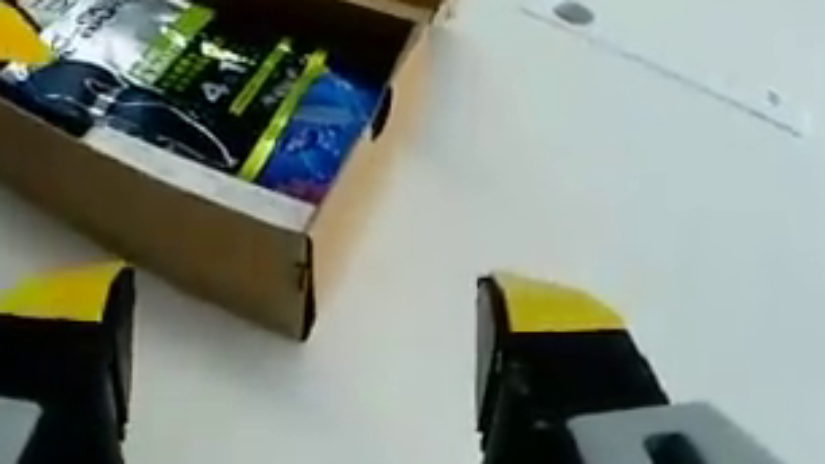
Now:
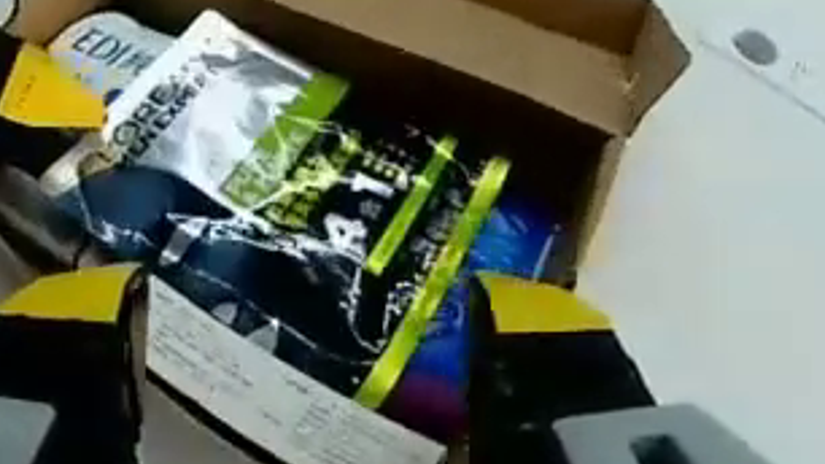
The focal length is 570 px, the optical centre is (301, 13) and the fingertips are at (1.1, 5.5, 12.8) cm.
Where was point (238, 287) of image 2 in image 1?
[142, 126]
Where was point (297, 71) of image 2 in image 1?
[180, 4]
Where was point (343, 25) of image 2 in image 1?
out of view
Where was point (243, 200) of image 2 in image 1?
[143, 78]
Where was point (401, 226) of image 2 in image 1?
[253, 88]
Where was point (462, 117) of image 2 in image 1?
[306, 28]
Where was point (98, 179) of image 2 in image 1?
[41, 71]
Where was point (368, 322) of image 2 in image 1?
[232, 146]
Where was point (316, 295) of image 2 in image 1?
[196, 130]
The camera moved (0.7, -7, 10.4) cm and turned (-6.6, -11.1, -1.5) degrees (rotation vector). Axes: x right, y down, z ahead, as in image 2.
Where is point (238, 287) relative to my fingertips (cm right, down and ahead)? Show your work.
In image 1: (142, 126)
Lens distortion: too large to triangulate
Depth by eye ≈ 17.8 cm
Right of the camera ≈ -2.2 cm
Down from the camera ≈ 9.4 cm
From the fingertips = (right, down, depth) - fingertips = (-2.2, 9.4, 17.8) - (1.1, 5.5, 12.8) = (-3.3, 3.9, 5.0) cm
Between the fingers? no
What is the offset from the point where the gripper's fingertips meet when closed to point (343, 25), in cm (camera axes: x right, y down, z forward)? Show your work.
In image 1: out of view, so can't triangulate
Depth by eye ≈ 23.8 cm
Right of the camera = (x - centre x) * depth / focal length = (343 - 301) * 23.8 / 570 = 1.8 cm
Down from the camera = (y - centre y) * depth / focal length = (25 - 13) * 23.8 / 570 = 0.5 cm
From the fingertips = (right, down, depth) - fingertips = (1.8, 0.5, 23.8) - (1.1, 5.5, 12.8) = (0.7, -5.0, 11.0) cm
Between the fingers? no
